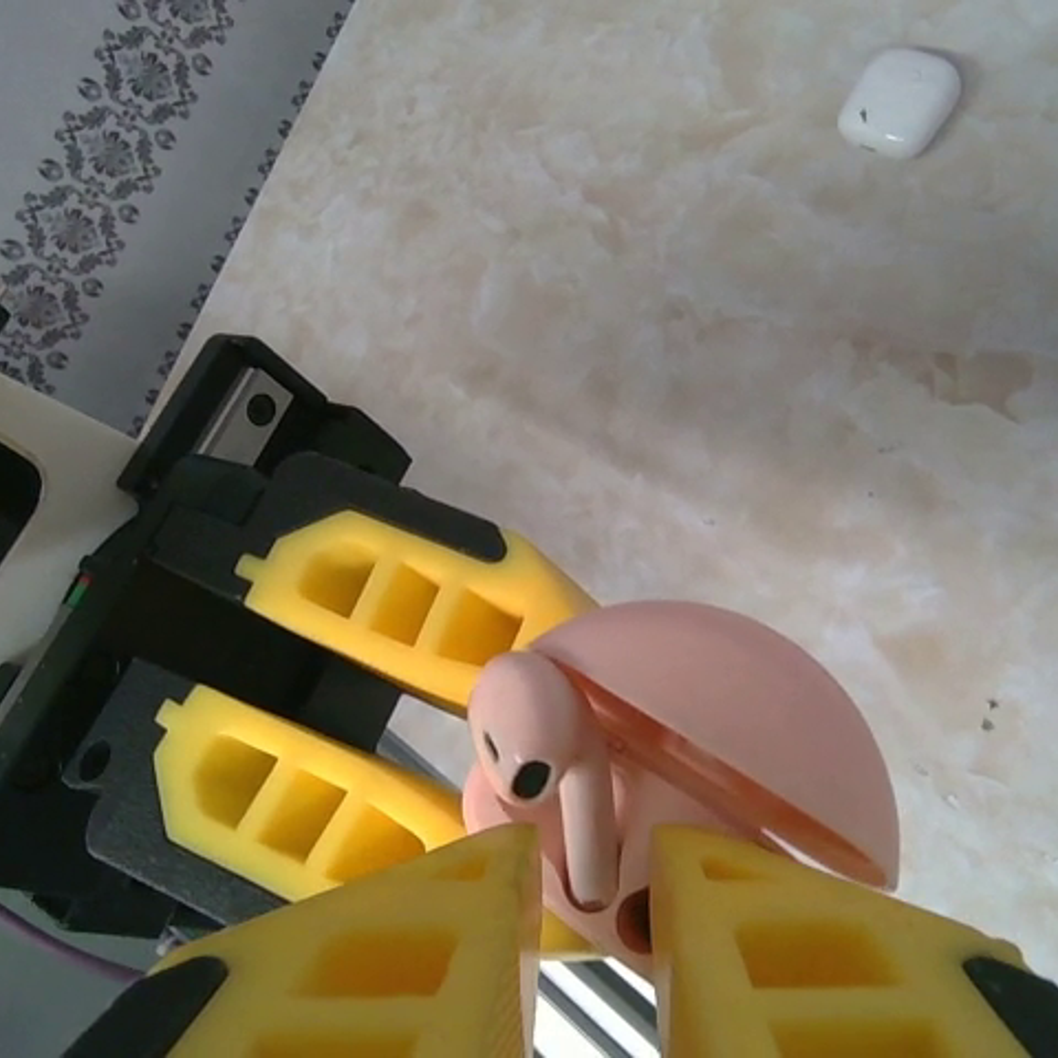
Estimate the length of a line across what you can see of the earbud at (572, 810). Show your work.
Physical size ≈ 3.0 cm
Endpoints: (496, 658), (614, 894)
Size in pixels = √((614 - 496)² + (894 - 658)²) = 264 px
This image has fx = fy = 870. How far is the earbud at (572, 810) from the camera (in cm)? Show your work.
Distance = focal length · physical size / size in pixels = 870 · 3.0 / 264 = 9.9 cm
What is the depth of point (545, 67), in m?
0.510
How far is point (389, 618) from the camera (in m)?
0.132
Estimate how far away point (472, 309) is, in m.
0.497
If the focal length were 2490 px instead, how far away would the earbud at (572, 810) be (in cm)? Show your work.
Distance = focal length · physical size / size in pixels = 2490 · 3.0 / 264 = 28.3 cm
